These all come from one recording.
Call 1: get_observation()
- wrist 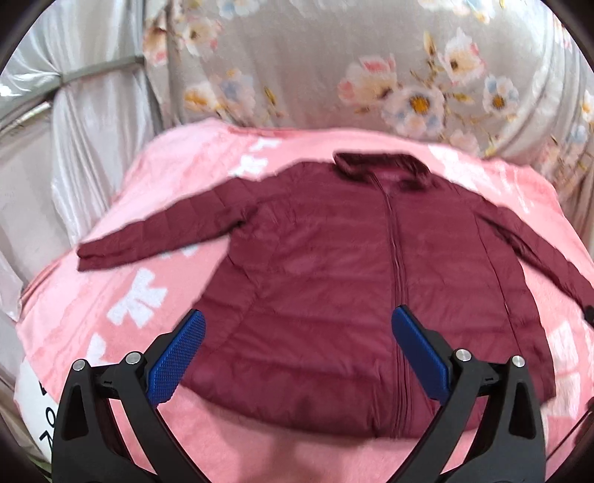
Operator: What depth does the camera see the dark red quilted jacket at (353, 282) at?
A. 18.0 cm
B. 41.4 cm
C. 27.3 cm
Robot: C.
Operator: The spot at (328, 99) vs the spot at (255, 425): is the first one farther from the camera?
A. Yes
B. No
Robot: A.
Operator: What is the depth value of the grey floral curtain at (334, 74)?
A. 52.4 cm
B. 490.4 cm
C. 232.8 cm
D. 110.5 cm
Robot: A.
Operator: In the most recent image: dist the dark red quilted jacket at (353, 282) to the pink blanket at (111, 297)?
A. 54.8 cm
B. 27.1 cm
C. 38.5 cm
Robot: C.
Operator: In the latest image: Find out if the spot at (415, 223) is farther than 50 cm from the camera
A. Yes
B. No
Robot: B.
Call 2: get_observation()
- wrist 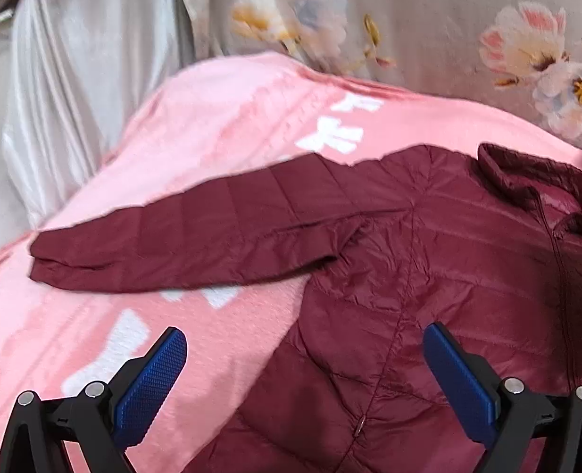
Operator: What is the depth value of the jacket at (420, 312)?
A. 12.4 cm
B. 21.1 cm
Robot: B.
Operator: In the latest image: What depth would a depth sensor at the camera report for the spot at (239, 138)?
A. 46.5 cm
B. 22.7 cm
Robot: A.
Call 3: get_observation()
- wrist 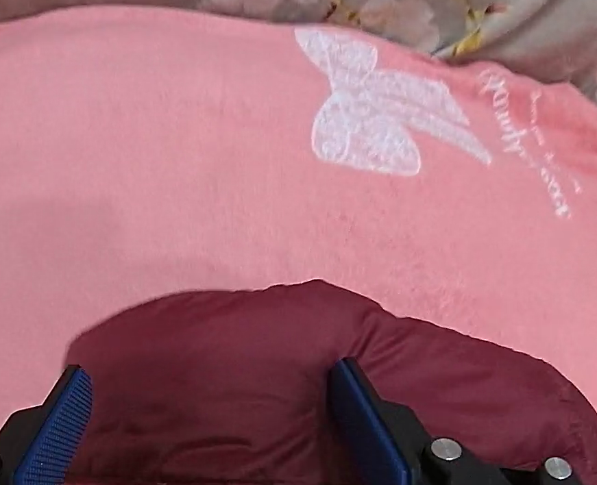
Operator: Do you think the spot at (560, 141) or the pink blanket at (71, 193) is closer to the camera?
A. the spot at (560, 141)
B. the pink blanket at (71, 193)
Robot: B.
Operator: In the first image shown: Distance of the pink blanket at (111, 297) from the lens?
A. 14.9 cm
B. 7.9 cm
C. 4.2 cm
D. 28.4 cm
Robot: D.
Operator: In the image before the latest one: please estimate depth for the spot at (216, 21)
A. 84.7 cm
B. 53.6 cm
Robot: B.
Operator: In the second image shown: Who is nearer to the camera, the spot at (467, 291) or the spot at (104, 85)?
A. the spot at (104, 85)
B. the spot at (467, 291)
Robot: B.
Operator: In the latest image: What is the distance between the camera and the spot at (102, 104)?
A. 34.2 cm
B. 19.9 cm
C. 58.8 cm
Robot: A.
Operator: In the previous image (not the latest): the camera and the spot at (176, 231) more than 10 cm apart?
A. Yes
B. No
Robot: A.
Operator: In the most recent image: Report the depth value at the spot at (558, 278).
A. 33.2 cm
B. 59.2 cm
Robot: A.
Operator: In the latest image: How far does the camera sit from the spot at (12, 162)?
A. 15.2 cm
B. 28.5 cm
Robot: B.
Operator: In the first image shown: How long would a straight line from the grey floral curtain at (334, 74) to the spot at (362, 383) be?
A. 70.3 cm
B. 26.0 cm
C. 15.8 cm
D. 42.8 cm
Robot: A.
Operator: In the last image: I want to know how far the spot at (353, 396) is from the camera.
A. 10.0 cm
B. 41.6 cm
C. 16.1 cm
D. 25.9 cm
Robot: A.
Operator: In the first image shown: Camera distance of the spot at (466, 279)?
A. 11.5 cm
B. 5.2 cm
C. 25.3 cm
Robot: C.
